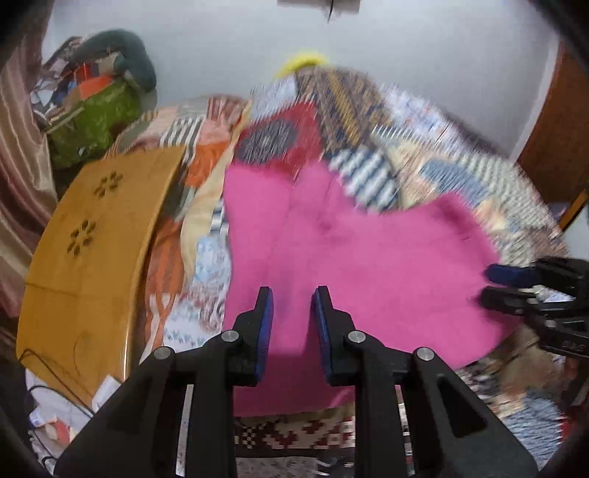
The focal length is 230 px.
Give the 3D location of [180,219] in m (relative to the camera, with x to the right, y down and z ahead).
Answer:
(-0.211, -0.032, 0.379)

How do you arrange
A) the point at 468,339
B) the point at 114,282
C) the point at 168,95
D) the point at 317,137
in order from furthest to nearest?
the point at 168,95
the point at 317,137
the point at 114,282
the point at 468,339

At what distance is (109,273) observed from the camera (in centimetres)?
23.3

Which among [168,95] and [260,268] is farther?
[168,95]

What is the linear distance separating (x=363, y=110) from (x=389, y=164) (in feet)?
0.511

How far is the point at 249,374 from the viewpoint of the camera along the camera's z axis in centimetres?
6.3

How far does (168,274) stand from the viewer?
28.6 centimetres

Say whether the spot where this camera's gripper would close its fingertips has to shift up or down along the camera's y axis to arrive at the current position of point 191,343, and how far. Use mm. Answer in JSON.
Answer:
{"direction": "down", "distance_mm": 38}

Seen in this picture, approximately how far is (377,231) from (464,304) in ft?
0.313

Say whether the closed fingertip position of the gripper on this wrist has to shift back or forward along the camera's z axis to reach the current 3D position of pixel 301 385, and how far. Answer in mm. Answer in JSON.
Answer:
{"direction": "back", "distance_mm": 23}

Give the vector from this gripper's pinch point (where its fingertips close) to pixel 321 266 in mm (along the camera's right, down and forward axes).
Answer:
(17, -15, 17)

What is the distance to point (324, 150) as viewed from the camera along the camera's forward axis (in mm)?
313

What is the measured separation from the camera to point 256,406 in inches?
4.06

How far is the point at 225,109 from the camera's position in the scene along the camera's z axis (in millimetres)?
578

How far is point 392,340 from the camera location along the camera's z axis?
0.412ft

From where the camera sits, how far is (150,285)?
0.269 m

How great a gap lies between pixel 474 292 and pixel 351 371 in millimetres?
142

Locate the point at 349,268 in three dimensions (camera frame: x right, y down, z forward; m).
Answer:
(0.038, 0.022, 0.154)

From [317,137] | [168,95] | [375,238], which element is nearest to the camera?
[375,238]

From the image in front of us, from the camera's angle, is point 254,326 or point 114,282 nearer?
point 254,326

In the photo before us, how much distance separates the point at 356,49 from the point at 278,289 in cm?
132.4

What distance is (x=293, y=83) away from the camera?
426 mm

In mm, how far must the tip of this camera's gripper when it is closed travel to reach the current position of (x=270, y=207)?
69

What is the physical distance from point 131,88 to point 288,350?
1.437m

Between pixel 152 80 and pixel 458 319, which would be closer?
pixel 458 319

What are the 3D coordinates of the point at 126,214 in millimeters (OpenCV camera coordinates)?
(-278, -37, 296)

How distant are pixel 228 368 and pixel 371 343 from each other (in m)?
0.050
